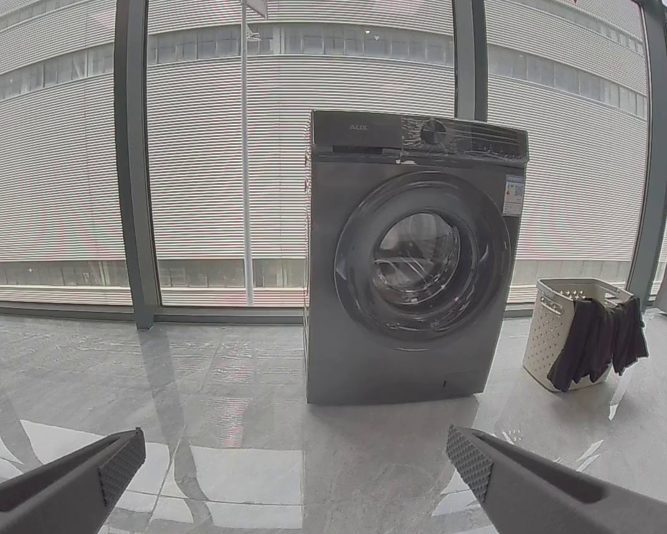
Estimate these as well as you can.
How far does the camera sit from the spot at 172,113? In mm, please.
Around 1225 mm.
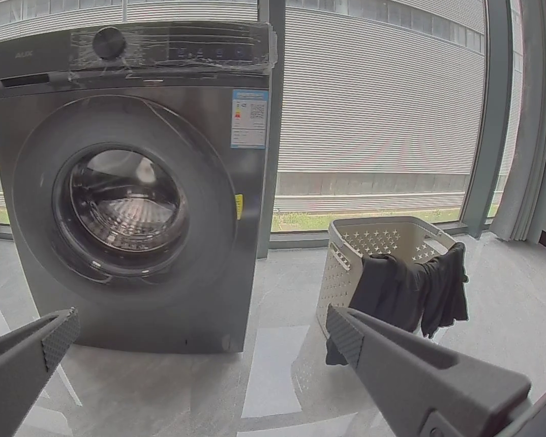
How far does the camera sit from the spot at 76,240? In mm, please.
Around 483 mm.
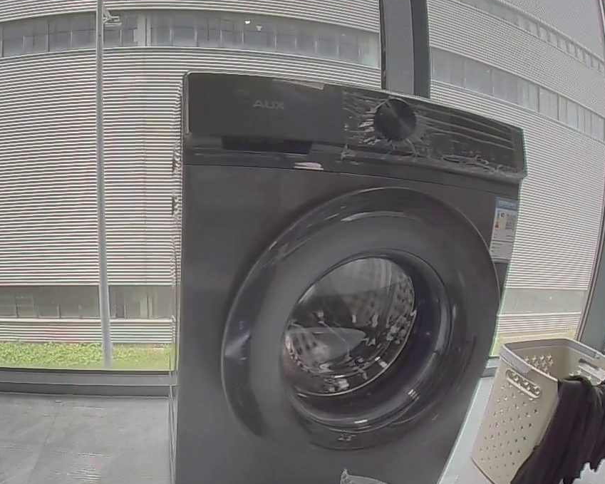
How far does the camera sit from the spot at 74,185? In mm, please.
Around 965 mm.
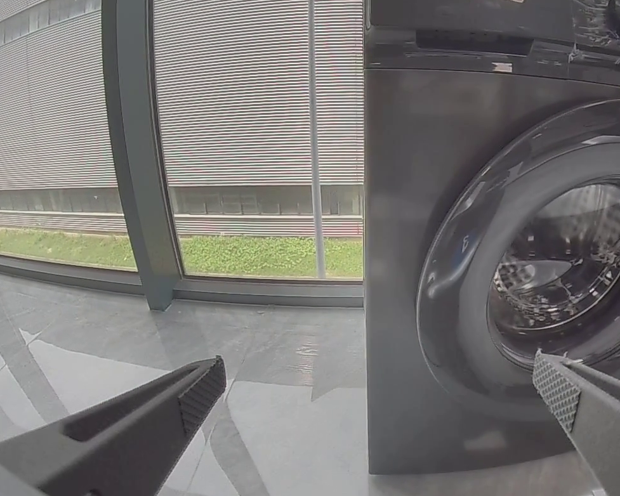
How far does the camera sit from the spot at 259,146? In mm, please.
Around 1014 mm.
